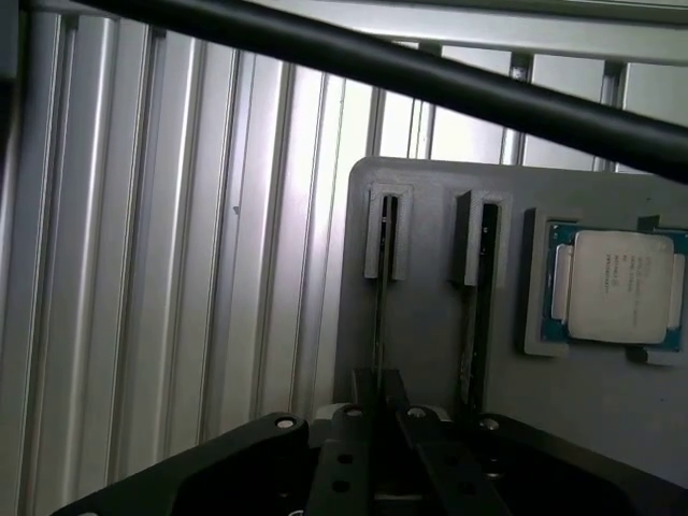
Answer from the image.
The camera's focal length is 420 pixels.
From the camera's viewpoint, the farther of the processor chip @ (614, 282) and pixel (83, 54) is pixel (83, 54).
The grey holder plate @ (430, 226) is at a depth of 175 mm.
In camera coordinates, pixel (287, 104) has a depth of 186 mm.
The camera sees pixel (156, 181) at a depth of 188 mm.
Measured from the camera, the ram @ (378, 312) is 169 mm away.
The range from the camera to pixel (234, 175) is 188 mm.
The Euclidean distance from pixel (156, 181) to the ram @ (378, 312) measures 114 mm.
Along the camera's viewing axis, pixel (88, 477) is 191 mm out.
